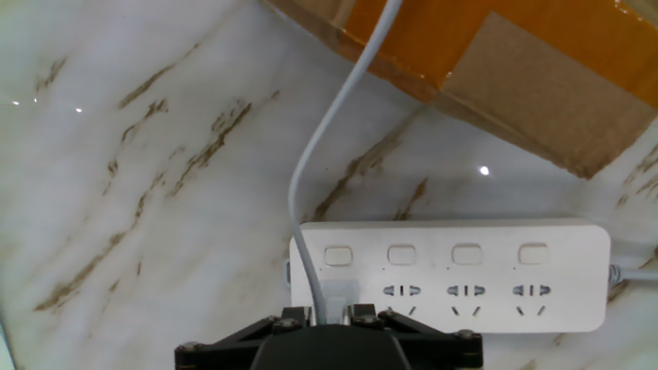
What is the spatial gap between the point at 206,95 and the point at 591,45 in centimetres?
24.5

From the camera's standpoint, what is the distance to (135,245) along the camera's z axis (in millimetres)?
350

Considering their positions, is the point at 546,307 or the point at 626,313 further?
the point at 626,313

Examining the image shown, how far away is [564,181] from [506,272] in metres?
0.080

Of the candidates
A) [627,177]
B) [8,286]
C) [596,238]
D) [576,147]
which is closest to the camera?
[576,147]

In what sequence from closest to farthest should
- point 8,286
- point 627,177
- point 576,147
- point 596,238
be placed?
1. point 576,147
2. point 596,238
3. point 627,177
4. point 8,286

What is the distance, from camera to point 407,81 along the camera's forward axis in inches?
7.72

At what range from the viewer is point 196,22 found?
1.056 ft

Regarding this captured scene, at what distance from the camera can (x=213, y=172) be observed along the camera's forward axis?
1.110 ft

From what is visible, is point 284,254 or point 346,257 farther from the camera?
point 284,254

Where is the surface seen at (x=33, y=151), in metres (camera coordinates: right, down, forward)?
(-0.220, -0.029, 0.342)

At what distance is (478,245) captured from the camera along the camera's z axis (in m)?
0.309

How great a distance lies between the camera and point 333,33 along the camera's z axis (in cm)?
19.0

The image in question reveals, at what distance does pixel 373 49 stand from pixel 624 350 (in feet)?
1.023

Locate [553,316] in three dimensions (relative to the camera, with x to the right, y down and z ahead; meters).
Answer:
(0.148, 0.084, 0.314)

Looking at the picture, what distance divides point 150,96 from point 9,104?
105 mm

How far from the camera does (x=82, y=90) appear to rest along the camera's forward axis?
1.093 feet

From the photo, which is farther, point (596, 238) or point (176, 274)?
point (176, 274)

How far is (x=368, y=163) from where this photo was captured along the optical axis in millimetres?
333

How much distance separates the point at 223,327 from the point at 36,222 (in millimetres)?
161

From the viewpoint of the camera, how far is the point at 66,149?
34.1cm

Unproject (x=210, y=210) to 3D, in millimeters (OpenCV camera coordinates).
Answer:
(-91, 14, 343)
